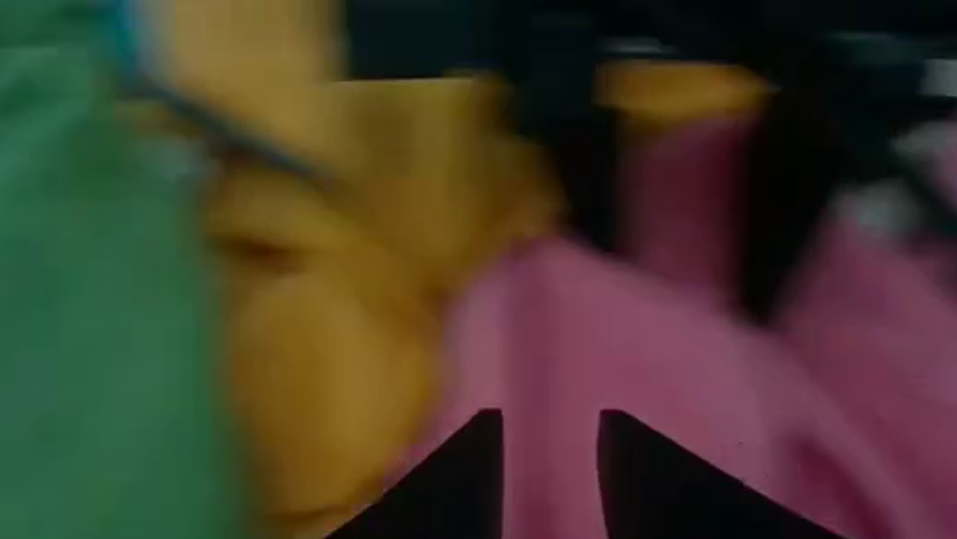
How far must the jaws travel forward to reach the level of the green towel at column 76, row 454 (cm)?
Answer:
~0.7 cm.
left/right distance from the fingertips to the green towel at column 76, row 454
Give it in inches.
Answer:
3.8 in left.
